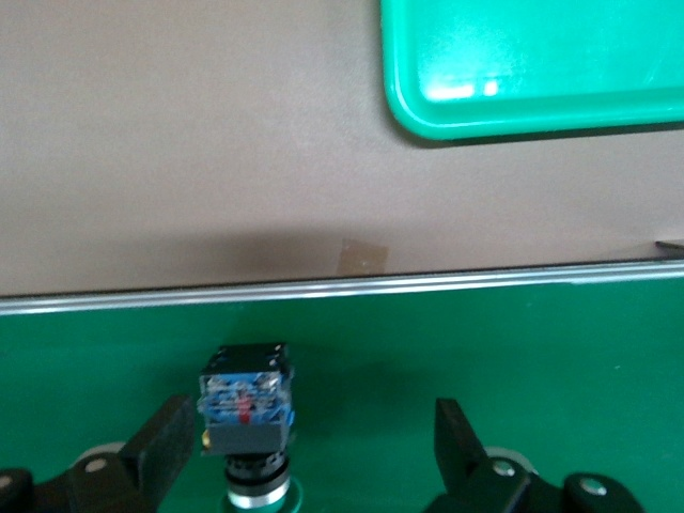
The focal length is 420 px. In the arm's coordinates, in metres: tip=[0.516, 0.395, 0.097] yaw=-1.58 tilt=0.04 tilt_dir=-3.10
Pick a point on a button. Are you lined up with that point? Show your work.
Button: at (246, 412)
Where the gripper would land: (321, 371)
Error right in the picture: about -0.029 m
Error up in the picture: about -0.002 m
Picture right, in the arm's axes = (cos(yaw), sin(yaw)) = (cos(-1.58), sin(-1.58)) = (-0.009, -1.000)
Picture up, in the arm's axes = (-sin(yaw), cos(yaw)) = (1.000, -0.009)
Move = error right * picture right + error up * picture up = -0.029 * (-0.009, -1.000) + (-0.002) * (1.000, -0.009) = (-0.002, 0.029) m
New position = tip + move = (0.516, 0.395) + (-0.002, 0.029) = (0.514, 0.424) m
Length of the move = sqrt((-0.002)^2 + 0.029^2) = 0.029 m
Lined up (within 0.02 m)? 0.029 >= 0.02, so no
